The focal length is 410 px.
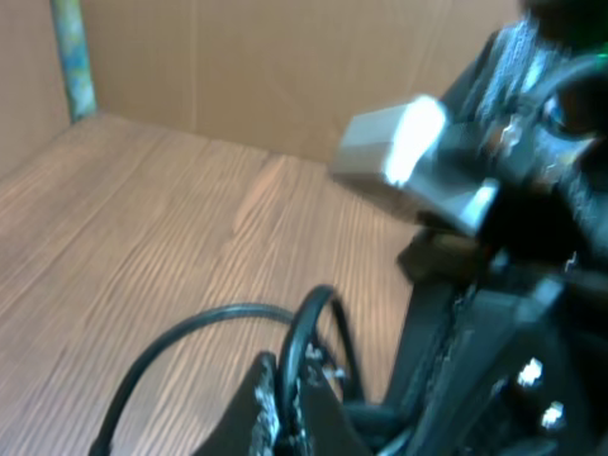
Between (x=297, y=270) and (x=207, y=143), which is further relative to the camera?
(x=207, y=143)

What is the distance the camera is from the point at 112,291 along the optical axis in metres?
0.52

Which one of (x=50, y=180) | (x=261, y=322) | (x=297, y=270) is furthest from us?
(x=50, y=180)

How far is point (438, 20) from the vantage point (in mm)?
630

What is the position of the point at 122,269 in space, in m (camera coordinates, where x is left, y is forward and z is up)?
(0.244, 0.545, -0.055)

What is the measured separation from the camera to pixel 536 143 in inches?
4.34

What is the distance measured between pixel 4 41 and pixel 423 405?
73.7 centimetres

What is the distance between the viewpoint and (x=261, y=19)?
0.67 m

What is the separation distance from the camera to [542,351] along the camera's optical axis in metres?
0.12

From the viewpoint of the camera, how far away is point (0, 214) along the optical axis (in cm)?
57.8

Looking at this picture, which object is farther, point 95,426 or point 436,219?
point 95,426

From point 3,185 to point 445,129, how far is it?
0.72 m

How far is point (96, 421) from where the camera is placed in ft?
1.31

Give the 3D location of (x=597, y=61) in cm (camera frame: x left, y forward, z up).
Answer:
(-9.4, 13.3, 5.3)

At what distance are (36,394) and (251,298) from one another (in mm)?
258

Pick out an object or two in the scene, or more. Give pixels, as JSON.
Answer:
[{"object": "single looping strand", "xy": [312, 322]}]

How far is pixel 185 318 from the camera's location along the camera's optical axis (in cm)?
50.6

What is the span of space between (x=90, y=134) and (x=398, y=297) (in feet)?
2.06
